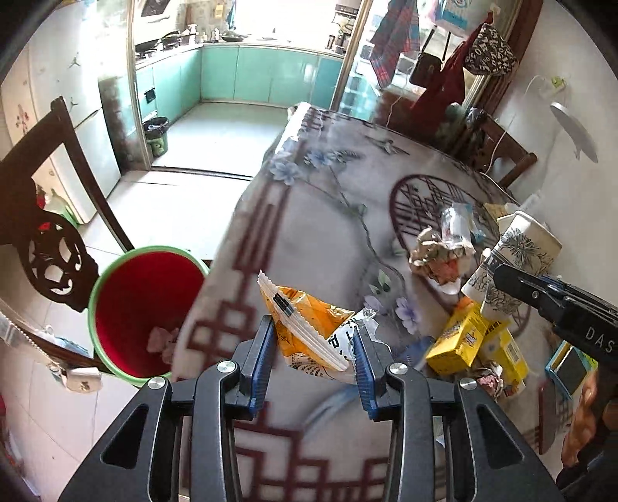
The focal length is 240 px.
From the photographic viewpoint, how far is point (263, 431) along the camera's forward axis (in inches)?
7.45

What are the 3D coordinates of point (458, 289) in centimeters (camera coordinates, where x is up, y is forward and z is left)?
(-4.3, 31.1, -22.7)

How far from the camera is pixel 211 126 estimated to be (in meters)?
1.831

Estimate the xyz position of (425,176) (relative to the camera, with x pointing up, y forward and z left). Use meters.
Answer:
(0.213, 0.523, -0.292)

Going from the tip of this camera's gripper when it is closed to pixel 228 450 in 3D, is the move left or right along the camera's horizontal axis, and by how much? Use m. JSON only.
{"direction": "left", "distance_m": 0.021}

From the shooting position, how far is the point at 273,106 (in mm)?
2244

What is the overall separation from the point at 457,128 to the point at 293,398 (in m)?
1.398

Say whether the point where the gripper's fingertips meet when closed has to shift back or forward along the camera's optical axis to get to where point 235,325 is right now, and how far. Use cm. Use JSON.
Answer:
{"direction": "forward", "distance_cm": 11.7}

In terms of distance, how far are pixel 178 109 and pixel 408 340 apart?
8.723 ft

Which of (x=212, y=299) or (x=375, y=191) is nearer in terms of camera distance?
(x=212, y=299)

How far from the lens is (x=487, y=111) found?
76.4 centimetres

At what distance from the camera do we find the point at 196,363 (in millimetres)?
214

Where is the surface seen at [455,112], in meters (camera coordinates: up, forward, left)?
(0.786, 0.904, -0.776)

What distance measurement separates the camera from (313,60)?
172.7cm

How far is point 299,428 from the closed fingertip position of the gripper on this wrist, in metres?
0.152

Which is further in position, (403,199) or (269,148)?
(269,148)

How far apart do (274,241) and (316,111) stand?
1.650ft

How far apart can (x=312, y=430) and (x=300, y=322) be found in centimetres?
17.3

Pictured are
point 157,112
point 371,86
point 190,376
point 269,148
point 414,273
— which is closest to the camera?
point 190,376

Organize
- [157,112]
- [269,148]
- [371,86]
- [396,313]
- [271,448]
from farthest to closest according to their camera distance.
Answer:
1. [157,112]
2. [371,86]
3. [269,148]
4. [396,313]
5. [271,448]

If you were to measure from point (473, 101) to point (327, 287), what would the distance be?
129.3 cm

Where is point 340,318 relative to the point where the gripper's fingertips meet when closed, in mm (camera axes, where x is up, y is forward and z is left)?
(5, -12, -16)

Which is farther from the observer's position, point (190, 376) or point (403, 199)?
point (403, 199)

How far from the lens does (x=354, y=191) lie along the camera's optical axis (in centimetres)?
41.6

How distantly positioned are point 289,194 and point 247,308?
202mm

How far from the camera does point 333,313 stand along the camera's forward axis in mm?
119

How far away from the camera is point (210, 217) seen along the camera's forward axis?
1.257 m
